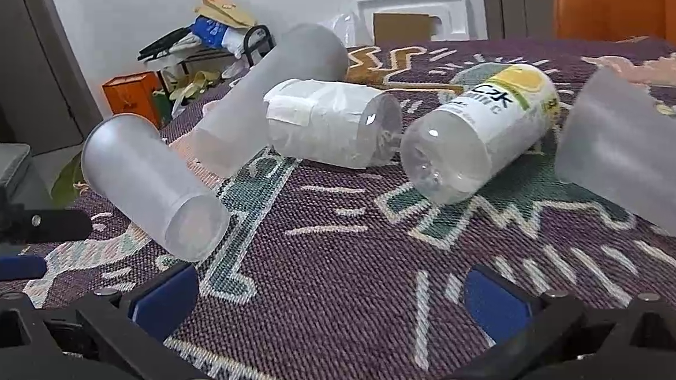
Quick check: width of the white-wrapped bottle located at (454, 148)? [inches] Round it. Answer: 2 inches
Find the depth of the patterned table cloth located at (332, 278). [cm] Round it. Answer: 25 centimetres
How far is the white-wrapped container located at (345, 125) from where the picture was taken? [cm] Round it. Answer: 31 centimetres
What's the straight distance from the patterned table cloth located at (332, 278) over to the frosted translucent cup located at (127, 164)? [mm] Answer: 186 millimetres
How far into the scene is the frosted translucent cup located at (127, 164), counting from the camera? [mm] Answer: 314 millimetres
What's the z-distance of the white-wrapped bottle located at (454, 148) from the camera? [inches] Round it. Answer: 10 inches
